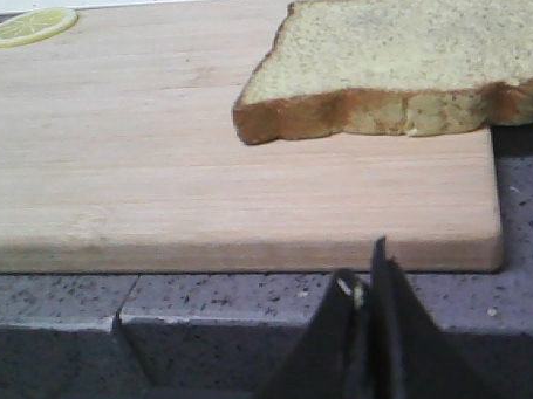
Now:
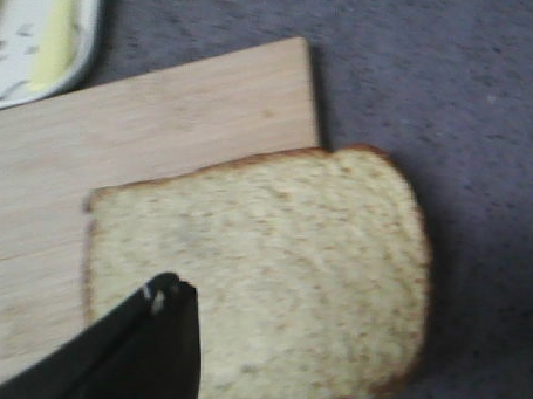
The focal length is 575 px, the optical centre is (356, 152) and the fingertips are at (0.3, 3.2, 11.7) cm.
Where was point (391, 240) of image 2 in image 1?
out of view
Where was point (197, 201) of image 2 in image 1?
[379, 6]
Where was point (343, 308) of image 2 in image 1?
[500, 46]
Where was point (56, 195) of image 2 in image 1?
[256, 28]
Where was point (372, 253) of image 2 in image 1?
[528, 28]
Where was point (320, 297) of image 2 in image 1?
[479, 41]
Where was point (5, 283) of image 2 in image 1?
[200, 59]
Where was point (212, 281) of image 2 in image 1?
[385, 33]
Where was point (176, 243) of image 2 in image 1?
[358, 20]
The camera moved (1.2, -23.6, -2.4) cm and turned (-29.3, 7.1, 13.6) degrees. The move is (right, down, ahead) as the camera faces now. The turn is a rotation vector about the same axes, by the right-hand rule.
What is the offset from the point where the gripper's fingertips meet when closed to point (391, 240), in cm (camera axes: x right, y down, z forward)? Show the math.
Same point in image 1: out of view, so can't triangulate
Depth: about 23.2 cm
Right of the camera = (x - centre x) * depth / focal length = (391 - 356) * 23.2 / 575 = 1.4 cm
Down from the camera = (y - centre y) * depth / focal length = (240 - 152) * 23.2 / 575 = 3.6 cm
Offset = (right, down, depth) - fingertips = (1.4, 3.6, 23.2) - (0.3, 3.2, 11.7) = (1.1, 0.4, 11.5) cm
If I closed now, would that point be between the fingertips? no
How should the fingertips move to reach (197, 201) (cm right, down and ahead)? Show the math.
Same point in image 1: (379, 6)
Lens distortion: small
With the camera's turn undone = (379, 6) rotated by (29.3, -7.1, -13.6) degrees = (211, -386)
Parallax in y = -386 - 201 = -587 px
Pixels from centre = -386 - 152 = -538 px
Depth = (focal length * move down - pixels from centre * move ahead) / parallax = (575 * (-23.6) - (-538) * (-2.4)) / (-587) = (-13570 - 1291.2) / (-587) = -14861.2 / (-587) = 25.3 cm
Right of the camera = (x - centre x) * depth / focal length = (197 - 356) * 25.3 / 575 = -7.0 cm
Down from the camera = (y - centre y) * depth / focal length = (201 - 152) * 25.3 / 575 = 2.2 cm
Offset = (right, down, depth) - fingertips = (-7.0, 2.2, 25.3) - (0.3, 3.2, 11.7) = (-7.3, -1.0, 13.6) cm
If I closed now, would that point be between the fingertips? no
